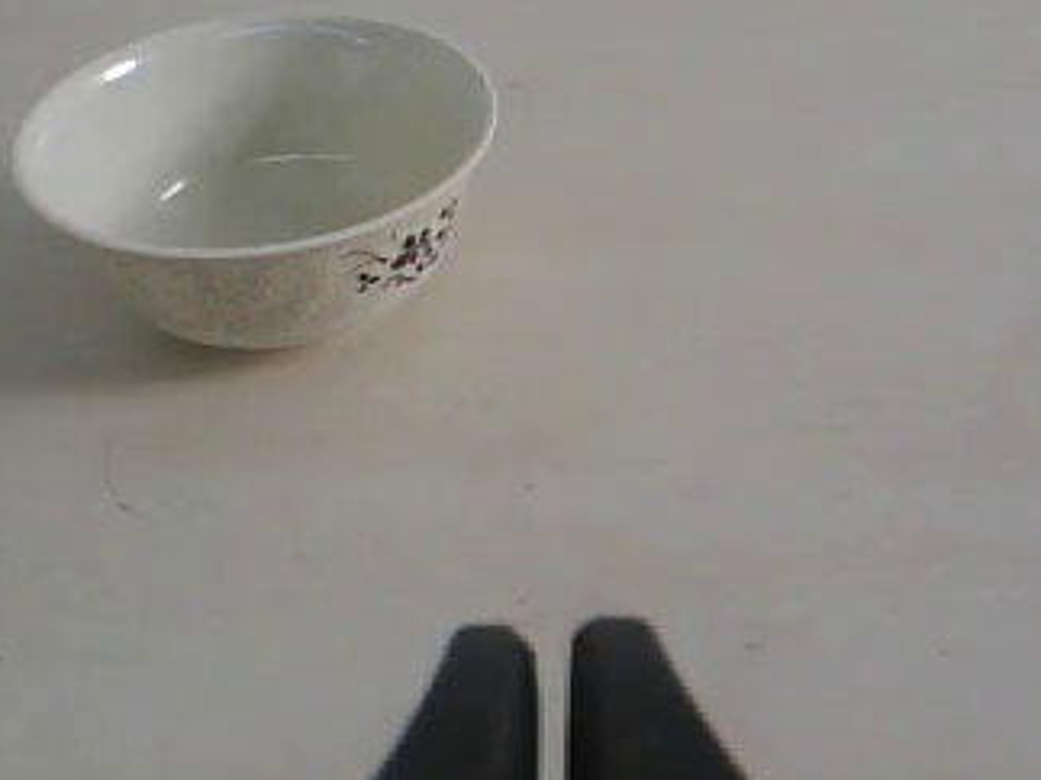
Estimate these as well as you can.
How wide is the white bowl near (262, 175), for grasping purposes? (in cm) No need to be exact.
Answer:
11 cm
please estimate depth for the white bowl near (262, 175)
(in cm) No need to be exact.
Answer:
47 cm
